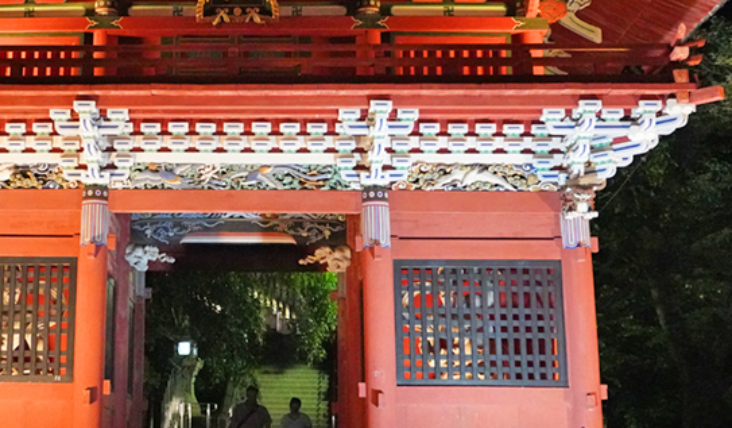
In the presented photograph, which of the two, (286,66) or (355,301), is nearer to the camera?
(286,66)

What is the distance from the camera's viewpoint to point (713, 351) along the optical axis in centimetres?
1833

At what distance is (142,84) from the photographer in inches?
397

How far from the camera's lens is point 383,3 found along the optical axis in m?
11.5

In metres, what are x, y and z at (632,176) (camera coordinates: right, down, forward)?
(4.92, -0.73, 20.32)

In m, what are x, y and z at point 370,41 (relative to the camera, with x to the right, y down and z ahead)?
(0.03, -1.74, 10.59)

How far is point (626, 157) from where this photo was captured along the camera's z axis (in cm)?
1177

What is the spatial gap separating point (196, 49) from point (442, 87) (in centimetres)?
265

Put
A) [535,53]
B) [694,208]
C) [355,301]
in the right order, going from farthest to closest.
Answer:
[694,208] > [355,301] > [535,53]

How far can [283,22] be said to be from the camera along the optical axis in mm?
11369

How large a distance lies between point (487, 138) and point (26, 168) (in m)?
5.01

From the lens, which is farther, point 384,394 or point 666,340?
point 666,340

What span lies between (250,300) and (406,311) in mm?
13853

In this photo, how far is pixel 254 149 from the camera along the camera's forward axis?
1117 cm

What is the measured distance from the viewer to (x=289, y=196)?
11652 millimetres

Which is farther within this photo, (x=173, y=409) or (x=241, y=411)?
(x=173, y=409)

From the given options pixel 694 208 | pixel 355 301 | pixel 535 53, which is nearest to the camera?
pixel 535 53

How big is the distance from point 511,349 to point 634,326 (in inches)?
335

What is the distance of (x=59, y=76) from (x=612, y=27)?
6.51 metres

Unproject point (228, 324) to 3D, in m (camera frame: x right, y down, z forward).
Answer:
(-3.20, 2.55, 24.33)

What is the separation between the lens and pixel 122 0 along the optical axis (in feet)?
36.9

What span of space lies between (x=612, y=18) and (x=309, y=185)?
409 cm

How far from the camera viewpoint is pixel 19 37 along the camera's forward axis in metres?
11.2
